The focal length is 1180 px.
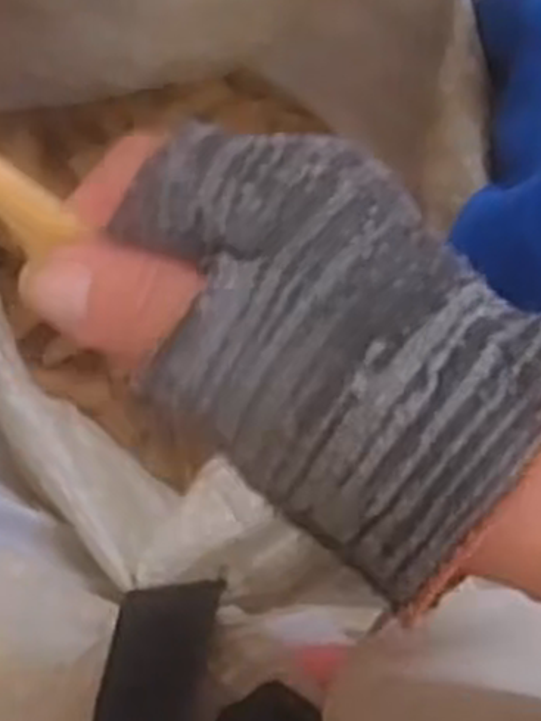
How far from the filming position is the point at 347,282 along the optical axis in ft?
0.719

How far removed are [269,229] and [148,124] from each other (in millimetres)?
424

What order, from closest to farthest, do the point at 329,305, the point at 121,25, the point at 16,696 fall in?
the point at 329,305
the point at 16,696
the point at 121,25

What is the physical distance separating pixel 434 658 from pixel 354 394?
12.6 cm

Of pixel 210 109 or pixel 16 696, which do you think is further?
pixel 210 109

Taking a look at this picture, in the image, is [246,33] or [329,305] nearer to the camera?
[329,305]

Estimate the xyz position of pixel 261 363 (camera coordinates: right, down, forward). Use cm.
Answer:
(-0.2, 0.0, 21.5)

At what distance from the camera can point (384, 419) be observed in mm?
214

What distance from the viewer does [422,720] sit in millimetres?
300

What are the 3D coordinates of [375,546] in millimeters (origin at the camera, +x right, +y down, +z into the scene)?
(19, 34, 223)

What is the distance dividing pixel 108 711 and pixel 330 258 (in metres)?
0.158

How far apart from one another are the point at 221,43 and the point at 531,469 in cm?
37.9

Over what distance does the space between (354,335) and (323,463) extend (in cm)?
2.4

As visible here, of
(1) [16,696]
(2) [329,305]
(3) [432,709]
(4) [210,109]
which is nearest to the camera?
(2) [329,305]

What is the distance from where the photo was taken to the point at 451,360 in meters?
0.218

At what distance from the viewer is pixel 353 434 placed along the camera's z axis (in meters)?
0.214

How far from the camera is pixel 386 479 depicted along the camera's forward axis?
0.708ft

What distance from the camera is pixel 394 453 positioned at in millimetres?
215

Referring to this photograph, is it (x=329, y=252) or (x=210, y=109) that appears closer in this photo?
(x=329, y=252)

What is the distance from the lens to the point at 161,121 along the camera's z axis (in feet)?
2.072

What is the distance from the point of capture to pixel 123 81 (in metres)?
0.566

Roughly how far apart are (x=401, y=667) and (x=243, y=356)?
0.129 meters

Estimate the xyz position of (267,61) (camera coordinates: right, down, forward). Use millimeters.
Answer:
(-1, -151, 586)
